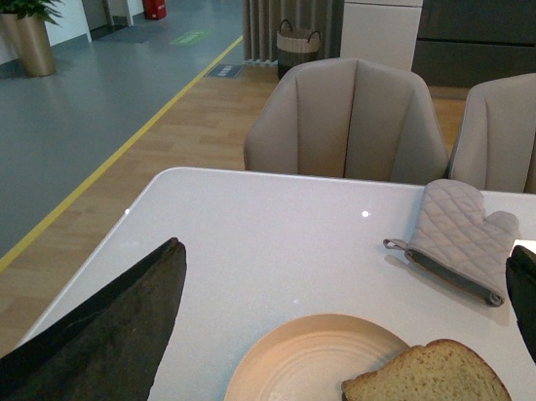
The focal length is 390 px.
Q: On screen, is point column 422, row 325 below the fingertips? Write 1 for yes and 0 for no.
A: 1
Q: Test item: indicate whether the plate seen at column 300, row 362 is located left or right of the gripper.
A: left
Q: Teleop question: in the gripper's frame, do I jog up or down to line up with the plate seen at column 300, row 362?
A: down
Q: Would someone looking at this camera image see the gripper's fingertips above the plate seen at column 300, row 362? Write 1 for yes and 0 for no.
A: 1
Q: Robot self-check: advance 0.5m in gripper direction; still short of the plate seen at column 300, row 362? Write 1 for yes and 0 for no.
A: 0
